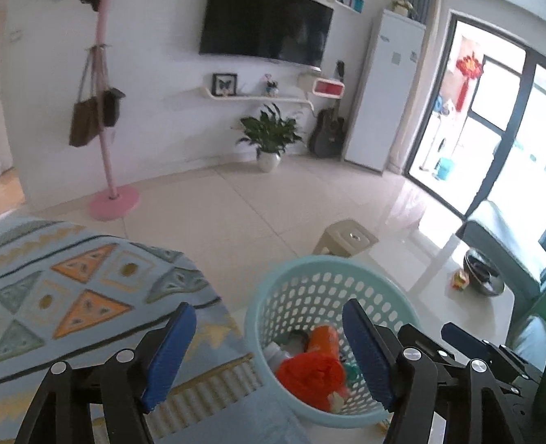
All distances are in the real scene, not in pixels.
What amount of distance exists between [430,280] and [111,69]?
191.0cm

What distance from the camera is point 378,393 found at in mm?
62

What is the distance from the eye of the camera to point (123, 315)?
0.560 feet

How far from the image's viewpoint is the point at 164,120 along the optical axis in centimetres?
148.7

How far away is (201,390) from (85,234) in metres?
0.211

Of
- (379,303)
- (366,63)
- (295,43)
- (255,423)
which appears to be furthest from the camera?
(366,63)

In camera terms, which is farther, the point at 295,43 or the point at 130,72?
the point at 295,43

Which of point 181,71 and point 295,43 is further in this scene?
point 295,43

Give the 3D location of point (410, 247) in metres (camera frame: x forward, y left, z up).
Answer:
(0.890, -0.550, -0.094)

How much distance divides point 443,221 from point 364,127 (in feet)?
3.924

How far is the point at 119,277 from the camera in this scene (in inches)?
7.74

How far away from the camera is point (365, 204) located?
1.909 m

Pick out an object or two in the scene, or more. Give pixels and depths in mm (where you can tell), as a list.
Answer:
- crumpled red plastic bag [313,377]: 293 mm
- light blue perforated basket [299,275]: 385 mm
- patterned blanket [46,289]

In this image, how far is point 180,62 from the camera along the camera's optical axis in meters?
1.291

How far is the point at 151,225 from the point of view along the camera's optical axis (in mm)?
1299

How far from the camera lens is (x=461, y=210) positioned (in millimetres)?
2231

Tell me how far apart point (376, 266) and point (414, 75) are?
209.2 cm

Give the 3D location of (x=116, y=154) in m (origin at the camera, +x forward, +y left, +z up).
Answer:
(1.405, 1.046, 0.471)
